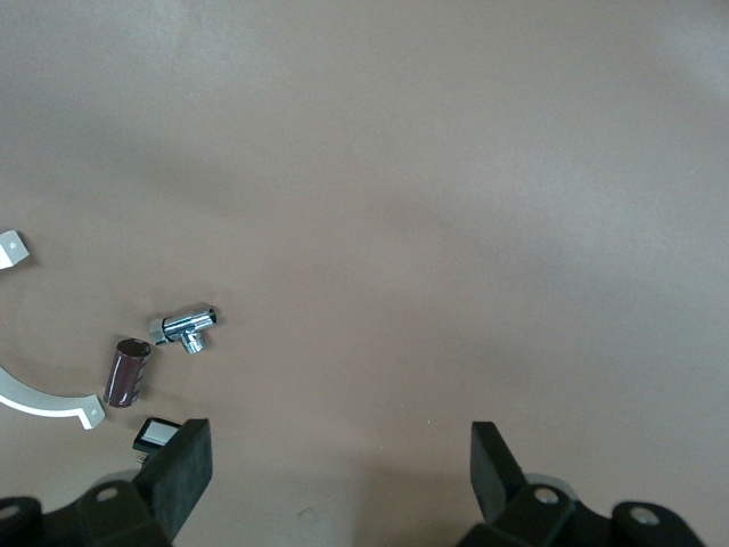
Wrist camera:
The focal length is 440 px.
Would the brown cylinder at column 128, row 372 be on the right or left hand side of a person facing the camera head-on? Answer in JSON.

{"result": "right"}

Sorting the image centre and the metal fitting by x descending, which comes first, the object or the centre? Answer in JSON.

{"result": "the centre"}

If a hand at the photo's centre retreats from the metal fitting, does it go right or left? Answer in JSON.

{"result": "right"}

